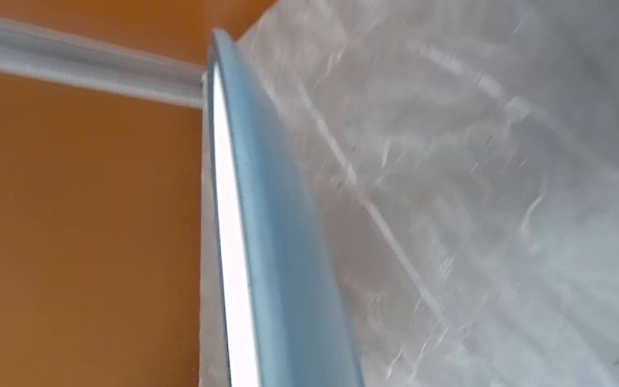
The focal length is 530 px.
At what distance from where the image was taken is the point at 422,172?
0.373 meters

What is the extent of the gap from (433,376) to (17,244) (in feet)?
1.934

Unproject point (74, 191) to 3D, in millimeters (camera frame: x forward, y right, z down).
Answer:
(764, -311, 1)

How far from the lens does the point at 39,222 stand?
73.7cm

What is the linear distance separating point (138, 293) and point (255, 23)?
1.255ft

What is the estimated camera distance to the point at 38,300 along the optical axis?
0.720 metres

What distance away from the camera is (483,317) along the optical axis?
311mm

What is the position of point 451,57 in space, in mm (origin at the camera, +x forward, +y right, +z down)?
(357, 97, -84)

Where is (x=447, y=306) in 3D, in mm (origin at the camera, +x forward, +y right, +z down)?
(339, 92, 70)

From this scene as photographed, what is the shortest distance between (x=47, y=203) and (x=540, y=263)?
660mm

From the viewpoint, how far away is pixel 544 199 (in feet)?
0.925

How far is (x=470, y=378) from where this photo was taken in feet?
1.031

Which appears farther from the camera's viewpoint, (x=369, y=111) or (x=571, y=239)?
(x=369, y=111)

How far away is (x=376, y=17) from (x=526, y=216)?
21.7 centimetres

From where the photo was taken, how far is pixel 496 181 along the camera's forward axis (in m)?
0.313

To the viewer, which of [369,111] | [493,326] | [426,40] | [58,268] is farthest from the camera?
[58,268]

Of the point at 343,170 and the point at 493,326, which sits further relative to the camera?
the point at 343,170

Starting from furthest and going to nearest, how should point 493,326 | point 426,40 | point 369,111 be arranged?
1. point 369,111
2. point 426,40
3. point 493,326

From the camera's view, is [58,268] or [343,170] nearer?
[343,170]

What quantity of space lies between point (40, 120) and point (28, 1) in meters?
0.147

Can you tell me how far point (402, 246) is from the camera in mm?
386

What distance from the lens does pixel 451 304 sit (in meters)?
0.336

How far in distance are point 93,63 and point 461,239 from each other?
631mm
